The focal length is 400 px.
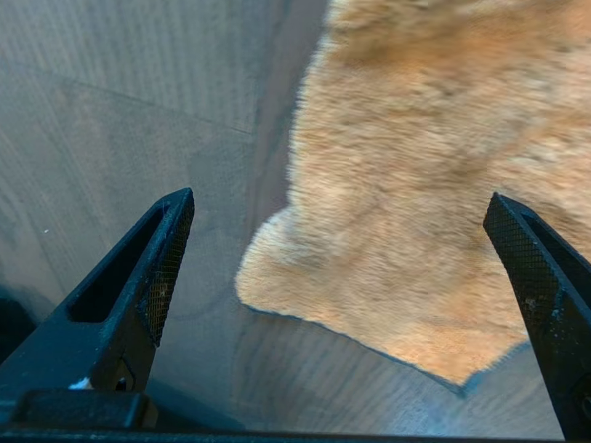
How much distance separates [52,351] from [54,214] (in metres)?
0.219

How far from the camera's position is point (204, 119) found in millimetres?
168

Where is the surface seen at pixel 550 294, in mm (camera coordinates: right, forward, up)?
(53, 80, -15)

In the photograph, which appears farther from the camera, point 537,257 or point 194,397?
point 194,397

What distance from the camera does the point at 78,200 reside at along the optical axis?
236mm

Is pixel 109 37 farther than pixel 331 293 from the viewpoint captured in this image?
No

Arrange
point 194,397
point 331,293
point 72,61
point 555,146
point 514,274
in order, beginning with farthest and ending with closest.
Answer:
point 194,397 → point 331,293 → point 72,61 → point 555,146 → point 514,274

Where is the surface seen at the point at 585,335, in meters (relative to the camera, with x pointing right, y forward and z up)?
(0.053, 0.069, -0.021)

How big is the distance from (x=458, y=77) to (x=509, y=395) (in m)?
0.219

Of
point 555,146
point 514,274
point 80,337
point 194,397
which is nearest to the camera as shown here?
point 80,337

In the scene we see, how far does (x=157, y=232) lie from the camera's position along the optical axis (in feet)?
0.317

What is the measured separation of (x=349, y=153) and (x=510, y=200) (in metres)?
0.059

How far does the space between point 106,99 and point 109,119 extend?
10 mm

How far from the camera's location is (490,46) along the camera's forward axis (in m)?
0.108

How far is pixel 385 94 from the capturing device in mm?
128

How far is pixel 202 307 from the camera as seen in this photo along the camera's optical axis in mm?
285

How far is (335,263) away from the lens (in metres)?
0.192

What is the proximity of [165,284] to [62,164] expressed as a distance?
0.158 metres

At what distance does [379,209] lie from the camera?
0.531 feet

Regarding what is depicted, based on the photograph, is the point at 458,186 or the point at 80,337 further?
the point at 458,186

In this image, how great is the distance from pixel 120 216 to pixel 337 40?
0.172m

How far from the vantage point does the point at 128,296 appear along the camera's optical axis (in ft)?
0.256

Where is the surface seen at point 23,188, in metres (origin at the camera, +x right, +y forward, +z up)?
(-0.162, 0.242, 0.020)
